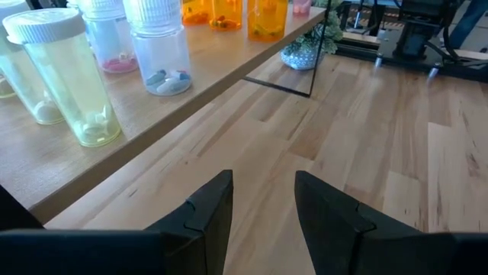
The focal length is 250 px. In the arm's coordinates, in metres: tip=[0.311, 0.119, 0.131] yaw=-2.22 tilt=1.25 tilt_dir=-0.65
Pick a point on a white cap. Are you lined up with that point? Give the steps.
White cap: at (49, 25)
Where the gripper would land if lowered vertically: below the image
Gap right in the image: about -0.084 m
Gap up in the image: about 0.026 m
Image right, in the arm's axes = (cos(yaw), sin(yaw)) = (cos(-2.22), sin(-2.22)) = (-0.605, -0.797)
Image up, in the arm's axes = (-sin(yaw), cos(yaw)) = (0.797, -0.605)
Move = gap right * image right + gap up * image up = -0.084 * (-0.605, -0.797) + 0.026 * (0.797, -0.605) = (0.072, 0.051) m
Target = tip + move = (0.311, 0.119) + (0.072, 0.051) = (0.383, 0.170) m
Length of the move = sqrt(0.072^2 + 0.051^2) = 0.088 m
Lined up (within 0.02 m)? 0.088 >= 0.02, so no
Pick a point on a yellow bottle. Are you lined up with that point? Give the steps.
Yellow bottle: at (268, 30)
Where the gripper would land if lowered vertically: below the image
Gap right in the image: about 0.014 m
Gap up in the image: about 0.194 m
Image right, in the arm's axes = (cos(yaw), sin(yaw)) = (cos(-2.22), sin(-2.22)) = (-0.605, -0.797)
Image up, in the arm's axes = (-sin(yaw), cos(yaw)) = (0.797, -0.605)
Move = gap right * image right + gap up * image up = 0.014 * (-0.605, -0.797) + 0.194 * (0.797, -0.605) = (0.146, -0.129) m
Target = tip + move = (0.311, 0.119) + (0.146, -0.129) = (0.457, -0.010) m
Length of the move = sqrt(0.146^2 + (-0.129)^2) = 0.195 m
Lined up (within 0.02 m)? 0.195 >= 0.02, so no
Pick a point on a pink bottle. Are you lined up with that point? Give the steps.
Pink bottle: at (299, 11)
Where the gripper would land if lowered vertically: below the image
Gap right in the image: about 0.062 m
Gap up in the image: about 0.297 m
Image right, in the arm's axes = (cos(yaw), sin(yaw)) = (cos(-2.22), sin(-2.22)) = (-0.605, -0.797)
Image up, in the arm's axes = (-sin(yaw), cos(yaw)) = (0.797, -0.605)
Move = gap right * image right + gap up * image up = 0.062 * (-0.605, -0.797) + 0.297 * (0.797, -0.605) = (0.199, -0.229) m
Target = tip + move = (0.311, 0.119) + (0.199, -0.229) = (0.510, -0.110) m
Length of the move = sqrt(0.199^2 + (-0.229)^2) = 0.303 m
Lined up (within 0.02 m)? 0.303 >= 0.02, so no
